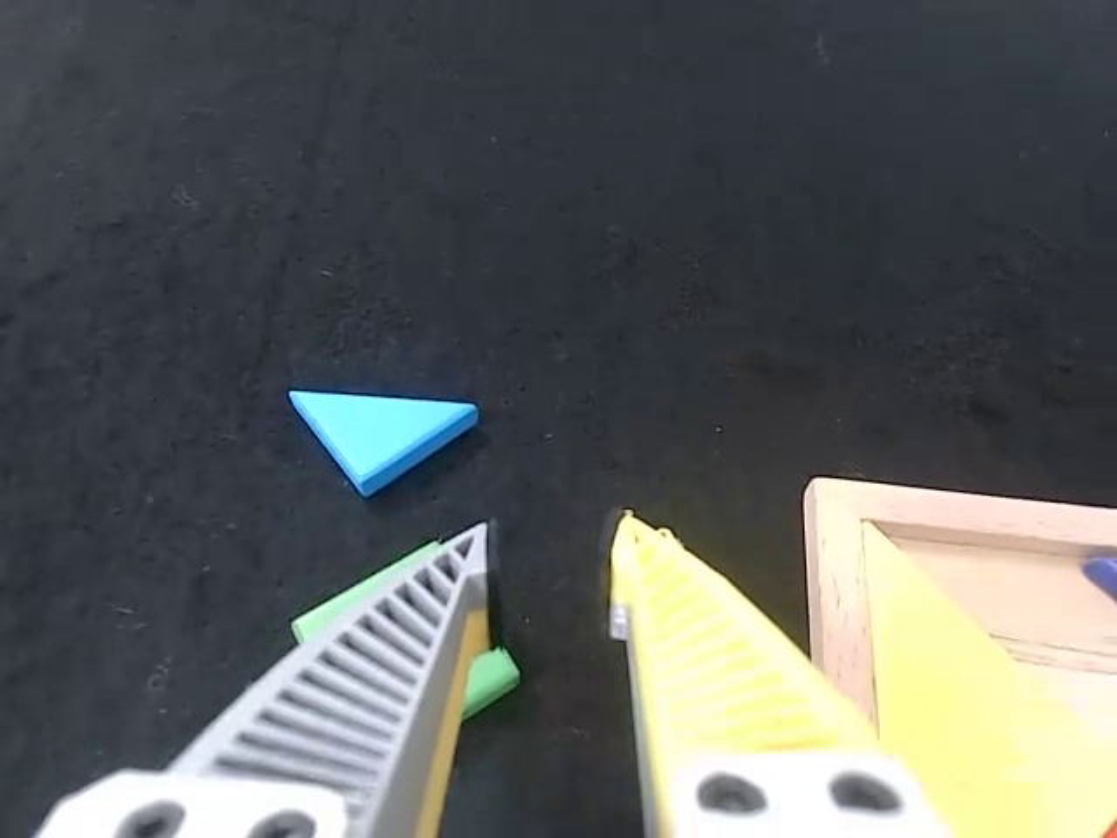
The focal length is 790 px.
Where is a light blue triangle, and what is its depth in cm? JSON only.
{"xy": [377, 435], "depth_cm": 16.6}
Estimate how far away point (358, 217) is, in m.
0.21
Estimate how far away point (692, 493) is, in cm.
16.7
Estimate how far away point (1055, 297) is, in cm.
19.4
